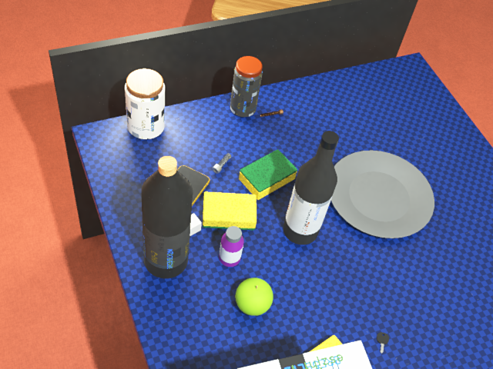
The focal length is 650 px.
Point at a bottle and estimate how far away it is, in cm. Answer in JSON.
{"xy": [312, 193], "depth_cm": 121.2}
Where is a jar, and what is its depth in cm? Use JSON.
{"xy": [145, 104], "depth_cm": 138.1}
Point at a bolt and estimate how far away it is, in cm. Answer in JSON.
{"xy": [221, 164], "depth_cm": 144.2}
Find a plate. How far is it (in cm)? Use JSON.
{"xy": [382, 194], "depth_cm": 145.2}
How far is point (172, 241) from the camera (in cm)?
116.9
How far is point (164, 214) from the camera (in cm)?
109.5
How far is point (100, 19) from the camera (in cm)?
262.8
